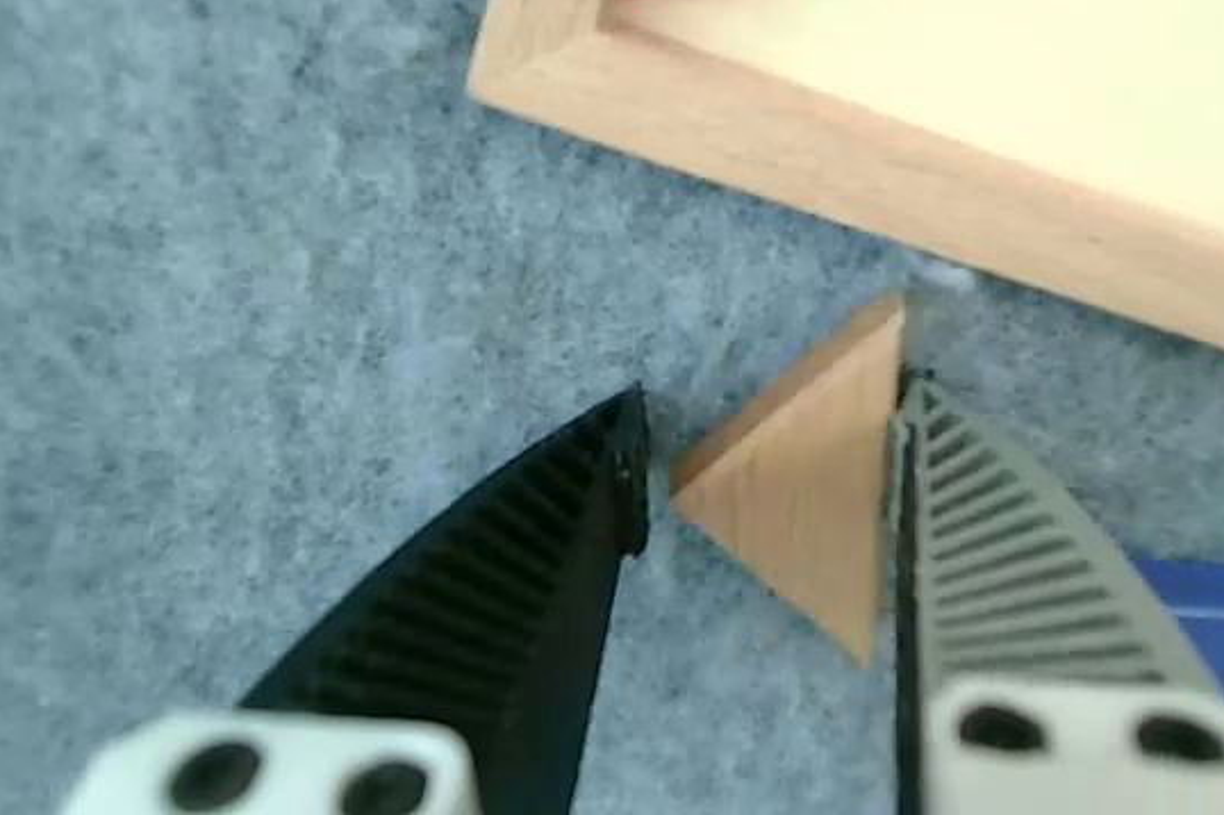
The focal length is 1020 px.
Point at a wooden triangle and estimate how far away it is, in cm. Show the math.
Location: (804, 486)
Opposite edges: (682, 459), (885, 480)
Span in the image = sqrt((885 - 682)**2 + (480 - 459)**2) = 204 px
Actual span ~ 2.3 cm
Depth = focal length * actual span / span in the image = 1020 * 2.3 / 204 = 11.5 cm
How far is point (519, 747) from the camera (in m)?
0.082
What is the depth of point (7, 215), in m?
0.108
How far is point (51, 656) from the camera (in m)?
0.133
